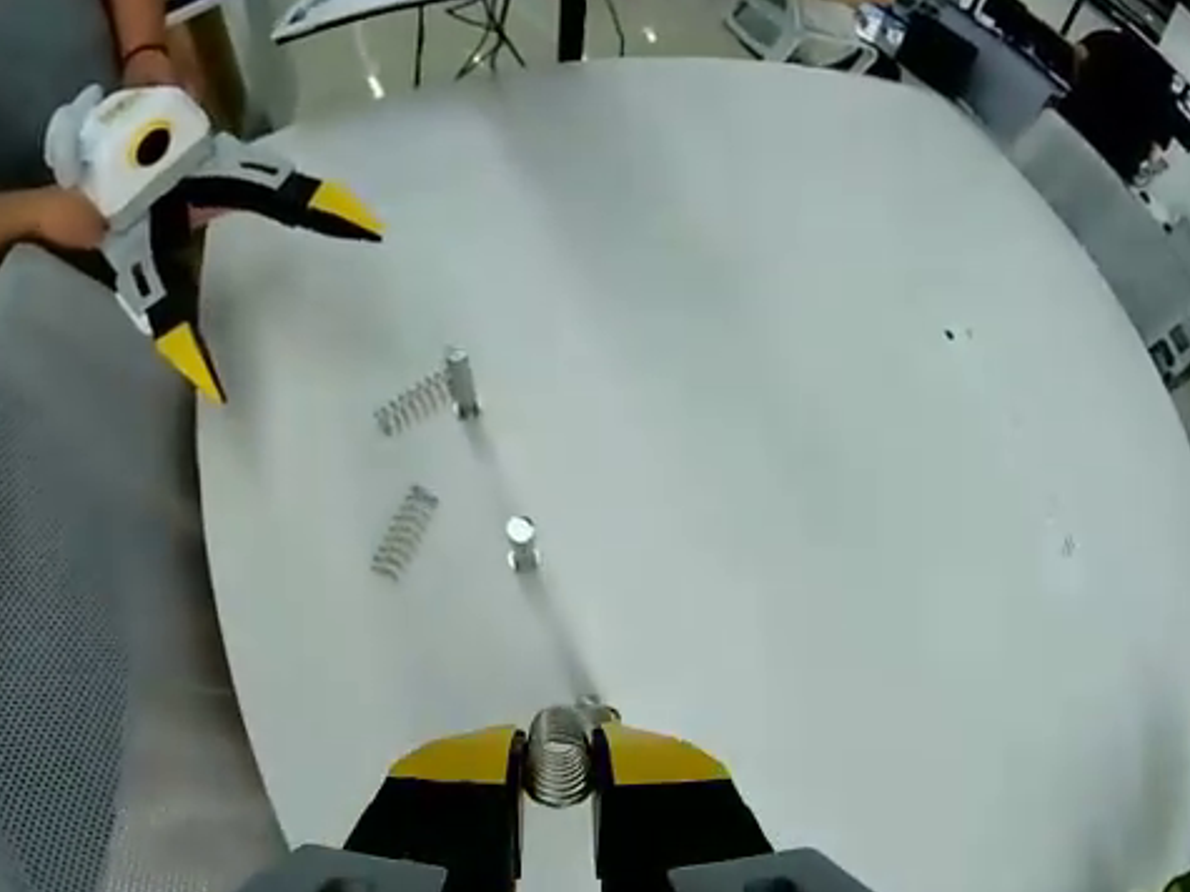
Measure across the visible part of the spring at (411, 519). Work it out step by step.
True span ≈ 5.4 cm
Edge pixels: (384, 576), (427, 488)
Span in pixels = √((427 - 384)² + (576 - 488)²) = 98 px
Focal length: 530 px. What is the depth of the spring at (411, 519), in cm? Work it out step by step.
Depth = focal length · true span / span in pixels = 530 · 5.4 / 98 = 29.2 cm
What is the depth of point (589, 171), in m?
0.39
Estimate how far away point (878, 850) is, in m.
0.21
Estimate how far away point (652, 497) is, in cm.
29.0
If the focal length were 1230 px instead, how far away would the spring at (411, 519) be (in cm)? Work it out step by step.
Depth = focal length · true span / span in pixels = 1230 · 5.4 / 98 = 67.8 cm
